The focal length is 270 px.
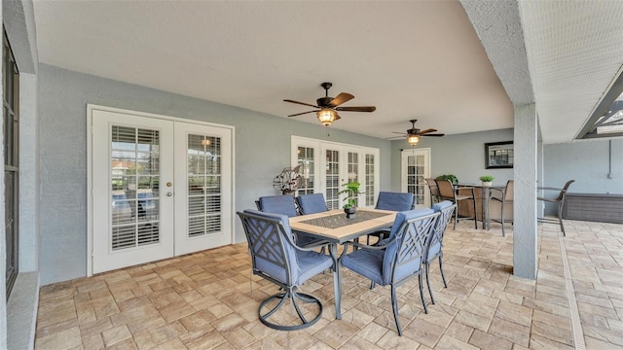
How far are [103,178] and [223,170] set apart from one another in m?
1.51

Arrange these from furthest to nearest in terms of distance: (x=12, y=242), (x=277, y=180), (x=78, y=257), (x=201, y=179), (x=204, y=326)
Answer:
(x=277, y=180), (x=201, y=179), (x=78, y=257), (x=204, y=326), (x=12, y=242)

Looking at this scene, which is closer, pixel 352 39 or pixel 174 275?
pixel 352 39

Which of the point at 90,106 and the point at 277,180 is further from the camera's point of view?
the point at 277,180

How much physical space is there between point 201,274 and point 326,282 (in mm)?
1443

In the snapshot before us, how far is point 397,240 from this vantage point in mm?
1972

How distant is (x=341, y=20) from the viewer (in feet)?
6.61

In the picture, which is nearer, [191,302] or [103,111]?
[191,302]

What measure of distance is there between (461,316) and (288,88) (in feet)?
9.87

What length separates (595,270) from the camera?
314 cm

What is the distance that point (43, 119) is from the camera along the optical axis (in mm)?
2785

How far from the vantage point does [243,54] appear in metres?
2.55

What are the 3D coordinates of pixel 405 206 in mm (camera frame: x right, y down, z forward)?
(1306, 440, 3750)

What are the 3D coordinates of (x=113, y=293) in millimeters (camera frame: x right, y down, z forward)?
(-1953, 1166, 2660)

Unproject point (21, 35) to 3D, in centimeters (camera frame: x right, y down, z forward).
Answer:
(-172, -83, 160)

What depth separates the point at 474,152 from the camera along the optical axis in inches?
269

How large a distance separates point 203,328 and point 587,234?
6417 millimetres

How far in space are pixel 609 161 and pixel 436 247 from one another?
6.76 meters

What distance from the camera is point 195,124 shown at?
154 inches

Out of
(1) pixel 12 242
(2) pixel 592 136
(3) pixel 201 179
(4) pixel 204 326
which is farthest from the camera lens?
(2) pixel 592 136

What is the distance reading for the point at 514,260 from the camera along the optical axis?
9.90 feet

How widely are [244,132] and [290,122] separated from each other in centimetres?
108

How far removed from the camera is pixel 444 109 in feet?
14.9
